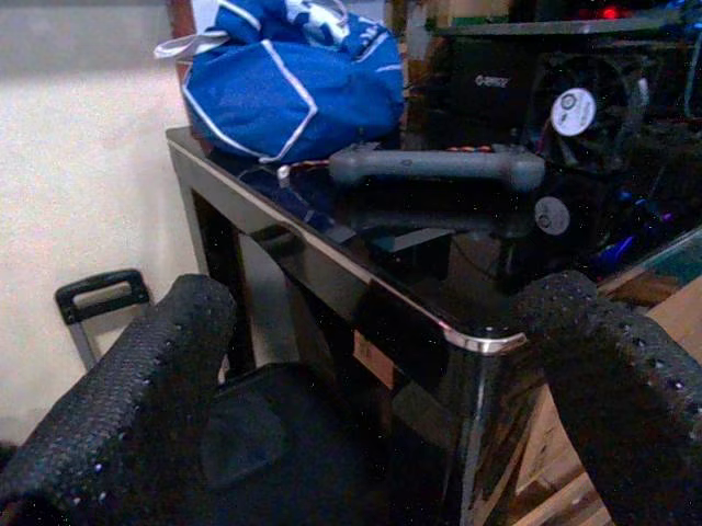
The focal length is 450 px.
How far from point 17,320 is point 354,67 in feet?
2.384

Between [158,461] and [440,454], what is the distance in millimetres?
289

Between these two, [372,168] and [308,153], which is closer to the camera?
[372,168]

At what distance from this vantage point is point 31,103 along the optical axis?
68.6 cm

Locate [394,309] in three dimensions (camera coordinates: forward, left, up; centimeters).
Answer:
(29.5, -2.9, -3.5)

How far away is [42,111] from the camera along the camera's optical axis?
696 mm

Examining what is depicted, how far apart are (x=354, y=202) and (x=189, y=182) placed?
1.267 feet

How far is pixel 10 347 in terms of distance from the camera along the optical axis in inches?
30.92

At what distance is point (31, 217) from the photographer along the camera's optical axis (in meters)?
0.736

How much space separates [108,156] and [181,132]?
5.69 inches

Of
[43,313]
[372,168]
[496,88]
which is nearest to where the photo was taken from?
[372,168]

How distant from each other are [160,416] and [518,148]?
412 millimetres

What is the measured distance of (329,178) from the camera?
475 mm

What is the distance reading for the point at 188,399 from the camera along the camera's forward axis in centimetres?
7.5

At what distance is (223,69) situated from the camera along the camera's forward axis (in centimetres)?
54.3

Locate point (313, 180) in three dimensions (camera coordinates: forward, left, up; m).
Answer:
(0.475, 0.040, 0.082)

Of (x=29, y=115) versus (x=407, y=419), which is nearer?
(x=407, y=419)

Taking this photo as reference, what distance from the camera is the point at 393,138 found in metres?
0.594

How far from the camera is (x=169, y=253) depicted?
87.0cm

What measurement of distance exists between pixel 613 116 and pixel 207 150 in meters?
0.493

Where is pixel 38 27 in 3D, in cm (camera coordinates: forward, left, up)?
(66.4, 46.8, 34.4)

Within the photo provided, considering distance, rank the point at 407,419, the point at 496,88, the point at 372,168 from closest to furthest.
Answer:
the point at 407,419
the point at 372,168
the point at 496,88

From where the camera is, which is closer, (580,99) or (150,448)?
(150,448)
